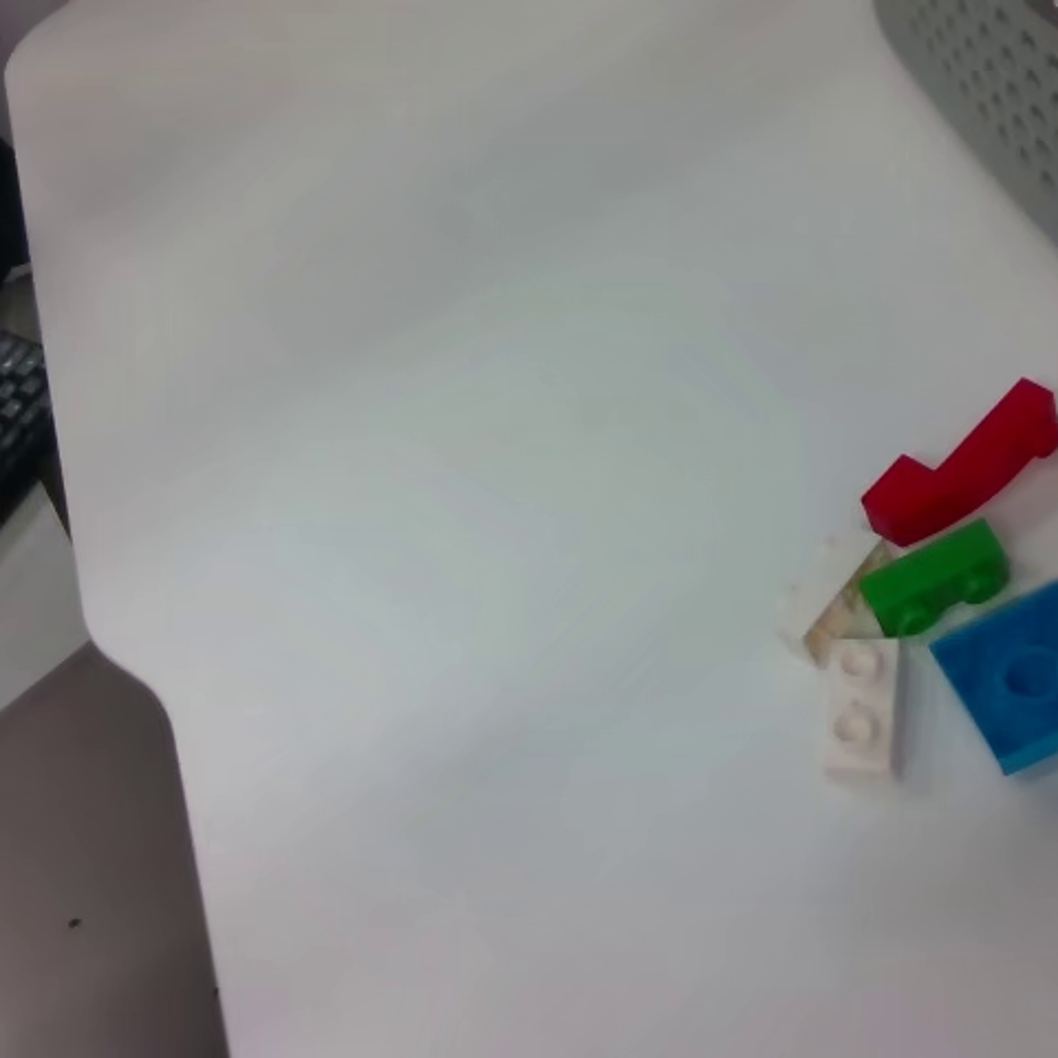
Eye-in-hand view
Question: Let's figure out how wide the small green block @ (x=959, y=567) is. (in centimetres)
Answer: ~1.4 centimetres.

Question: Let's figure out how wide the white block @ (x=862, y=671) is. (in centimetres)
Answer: ~1.6 centimetres.

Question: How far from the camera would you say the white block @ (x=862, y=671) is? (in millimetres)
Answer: ~306 millimetres.

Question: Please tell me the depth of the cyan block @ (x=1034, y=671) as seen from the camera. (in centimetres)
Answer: ~28.6 centimetres.

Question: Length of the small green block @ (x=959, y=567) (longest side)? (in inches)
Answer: ~1.2 inches.

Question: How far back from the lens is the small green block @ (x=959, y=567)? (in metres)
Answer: ~0.304 metres.

